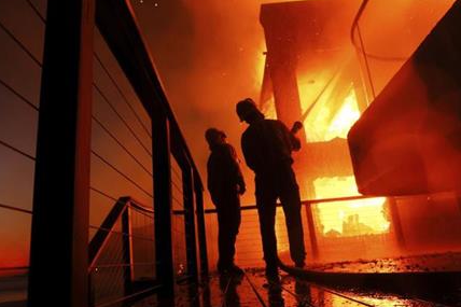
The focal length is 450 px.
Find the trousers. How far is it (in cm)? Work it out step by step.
Pixel: (292, 213)
Opposite edges: (276, 169), (277, 265)
Size in the image = sqrt((277 - 276)**2 + (265 - 169)**2) = 96 px
True size ~ 95.0 cm
Distance from the camera = focal length * true size / size in the image = 450 * 95.0 / 96 = 445.3 cm
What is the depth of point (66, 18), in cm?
148.8
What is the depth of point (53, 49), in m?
1.45
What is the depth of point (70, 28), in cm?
147.0
